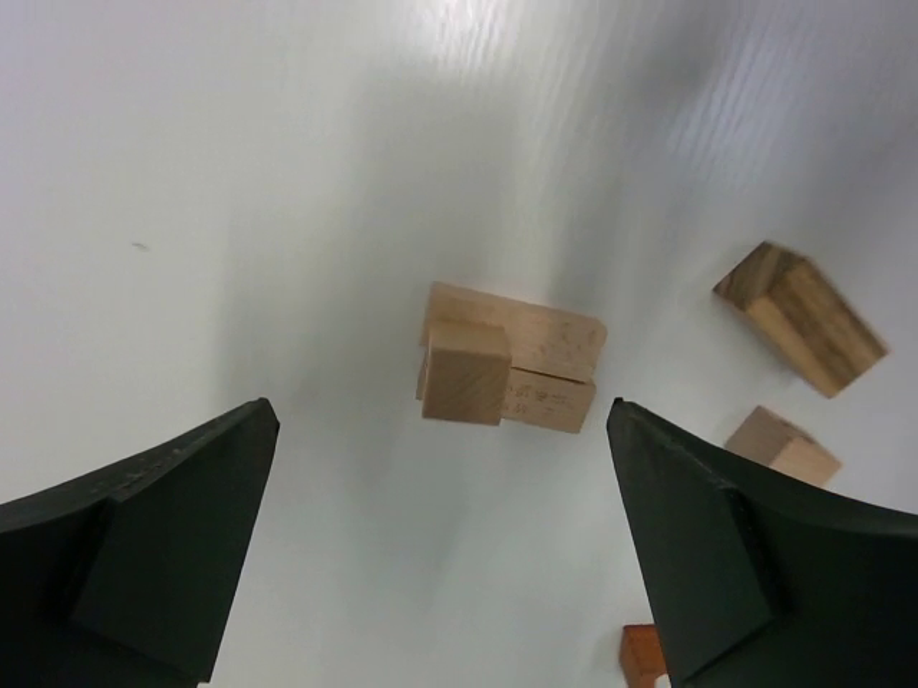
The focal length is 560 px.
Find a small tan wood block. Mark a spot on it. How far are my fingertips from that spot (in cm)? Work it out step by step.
Where the fingertips would meet: pixel (438, 414), depth ≈ 14.9 cm
Small tan wood block: pixel (776, 287), depth ≈ 21.0 cm
Ahead = object depth - fingertip depth = 21.0 - 14.9 = 6.1 cm
Right of the fingertips ≈ 12.4 cm
Down from the fingertips ≈ -4.0 cm
Straight-line distance = √(ahead² + right² + down²) = √(6.1² + 12.4² + (-4.0)²) = 14.4 cm
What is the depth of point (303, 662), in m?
0.319
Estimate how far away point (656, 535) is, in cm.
11.4
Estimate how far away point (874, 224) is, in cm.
23.1
